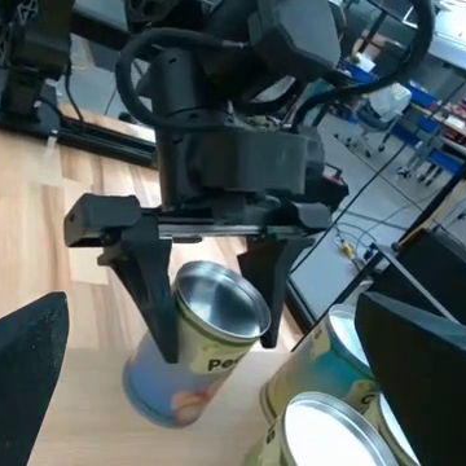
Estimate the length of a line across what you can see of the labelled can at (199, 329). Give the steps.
Real size ≈ 12.1 cm
Edge pixels: (137, 410), (241, 276)
Size in pixels = √((241 - 137)² + (410 - 276)²) = 170 px
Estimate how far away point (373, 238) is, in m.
3.657
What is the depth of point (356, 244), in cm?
341.4
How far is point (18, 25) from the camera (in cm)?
54.4
